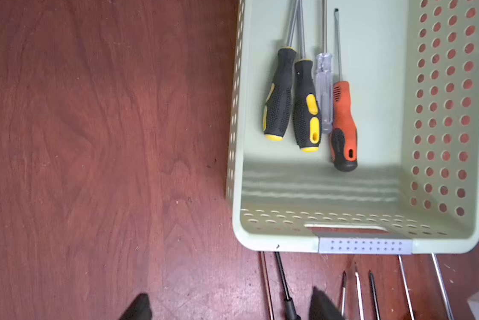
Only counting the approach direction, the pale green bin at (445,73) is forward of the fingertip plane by 213 mm.
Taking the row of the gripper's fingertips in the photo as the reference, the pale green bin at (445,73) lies above it.
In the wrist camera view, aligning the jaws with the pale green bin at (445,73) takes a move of 206 mm right and 11 mm up.
